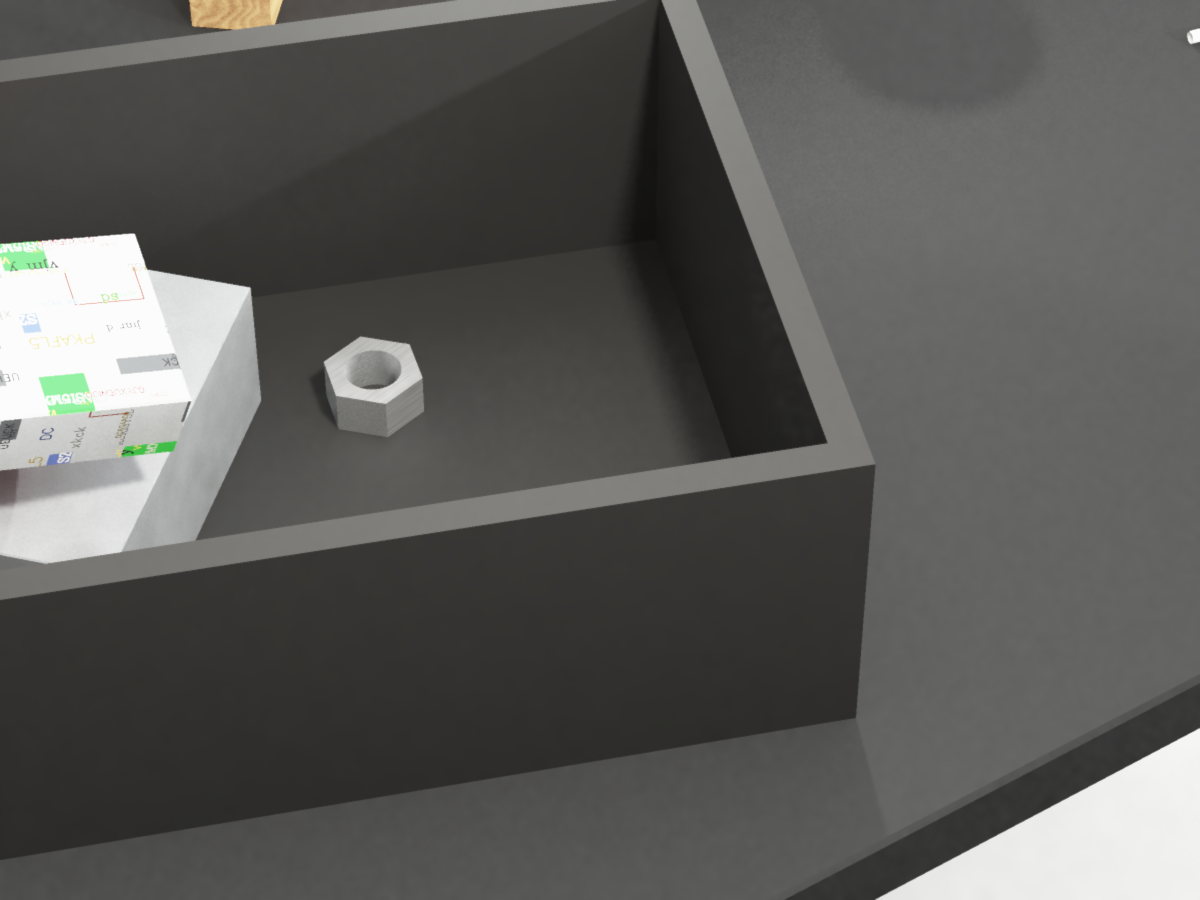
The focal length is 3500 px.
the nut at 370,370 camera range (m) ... 1.3
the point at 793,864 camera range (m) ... 1.1
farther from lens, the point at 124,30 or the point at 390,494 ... point at 124,30
